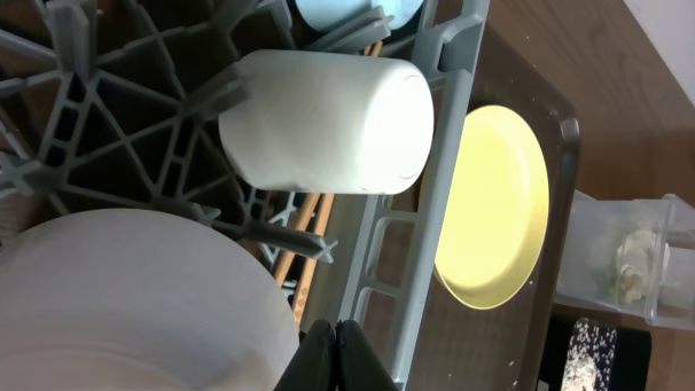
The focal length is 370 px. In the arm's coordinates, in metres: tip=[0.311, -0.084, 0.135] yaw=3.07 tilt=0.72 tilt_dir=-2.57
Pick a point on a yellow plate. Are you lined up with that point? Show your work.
Yellow plate: pixel (494, 224)
Spot straight below the gripper: (186, 254)
Error right in the picture ≈ 0.298 m
Error up in the picture ≈ 0.002 m
Picture right, in the arm's axes = (cos(yaw), sin(yaw)) = (cos(3.07), sin(3.07)) = (-0.997, 0.072)
Picture up, in the arm's axes = (-sin(yaw), cos(yaw)) = (-0.072, -0.997)
Move = error right · picture right + error up · picture up = 0.298 · (-0.997, 0.072) + 0.002 · (-0.072, -0.997) = (-0.297, 0.019) m
Target = tip + move = (0.311, -0.084) + (-0.297, 0.019) = (0.014, -0.065) m
Distance to move = √((-0.297)² + 0.019²) = 0.298 m
Lined up (within 0.02 m)? 0.298 ≥ 0.02, so no
